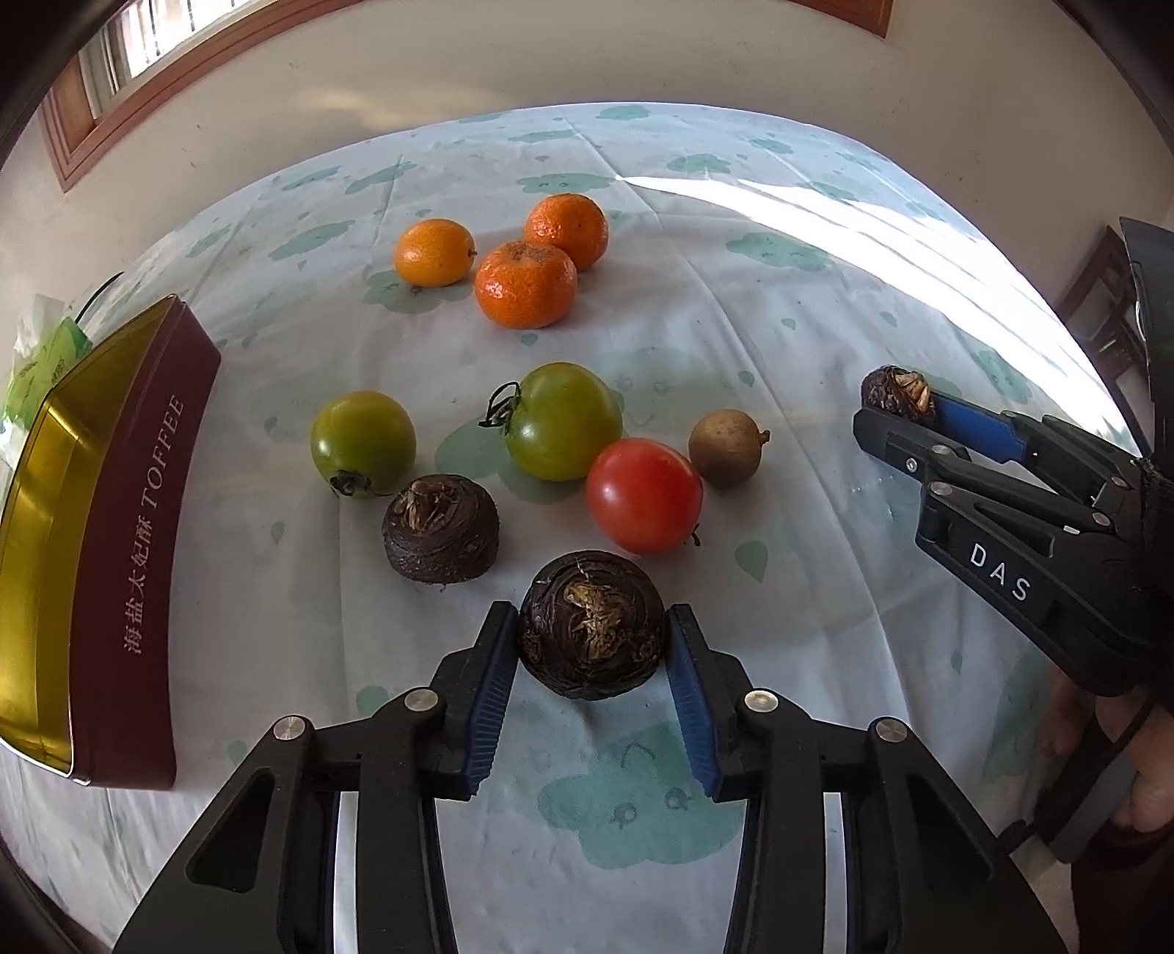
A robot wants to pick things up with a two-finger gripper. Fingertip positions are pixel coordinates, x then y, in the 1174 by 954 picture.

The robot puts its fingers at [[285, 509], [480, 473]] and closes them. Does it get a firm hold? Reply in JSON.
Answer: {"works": false, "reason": "blocked"}

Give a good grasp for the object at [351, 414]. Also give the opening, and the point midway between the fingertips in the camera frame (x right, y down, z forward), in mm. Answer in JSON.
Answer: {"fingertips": [[316, 517], [444, 416]], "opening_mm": 57, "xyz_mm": [-71, -11, 141]}

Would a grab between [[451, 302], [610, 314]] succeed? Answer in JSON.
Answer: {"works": true}

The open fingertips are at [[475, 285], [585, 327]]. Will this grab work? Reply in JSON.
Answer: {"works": true}

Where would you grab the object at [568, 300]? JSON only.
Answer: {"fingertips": [[456, 315], [602, 296]]}

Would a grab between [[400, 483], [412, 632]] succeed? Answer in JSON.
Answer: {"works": false, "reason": "blocked"}

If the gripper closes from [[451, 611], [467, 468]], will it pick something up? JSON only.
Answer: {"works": true}

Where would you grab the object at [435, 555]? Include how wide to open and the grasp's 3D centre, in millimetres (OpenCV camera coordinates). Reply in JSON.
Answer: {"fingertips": [[371, 592], [521, 483]], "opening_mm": 58, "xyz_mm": [-43, 12, 132]}

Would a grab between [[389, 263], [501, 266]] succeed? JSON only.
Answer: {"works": true}

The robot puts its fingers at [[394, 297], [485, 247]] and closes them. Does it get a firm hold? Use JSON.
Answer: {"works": true}

